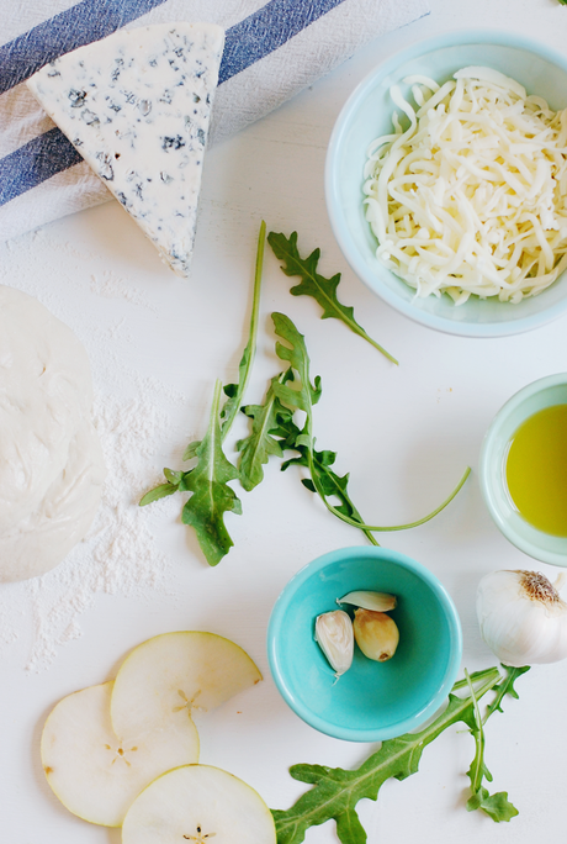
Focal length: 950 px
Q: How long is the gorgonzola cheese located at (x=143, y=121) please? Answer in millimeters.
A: 108 mm or so.
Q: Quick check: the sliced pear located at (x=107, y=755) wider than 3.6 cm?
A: yes
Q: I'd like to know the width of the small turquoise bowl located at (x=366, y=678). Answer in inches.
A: It's about 3.3 in across.
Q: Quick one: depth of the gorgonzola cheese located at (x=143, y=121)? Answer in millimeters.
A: Somewhere near 416 mm.
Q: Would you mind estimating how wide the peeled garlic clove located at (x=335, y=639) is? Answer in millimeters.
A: Best guess: 16 mm.
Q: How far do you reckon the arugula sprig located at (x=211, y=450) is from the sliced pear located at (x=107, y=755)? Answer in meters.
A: Estimated: 0.152 m.
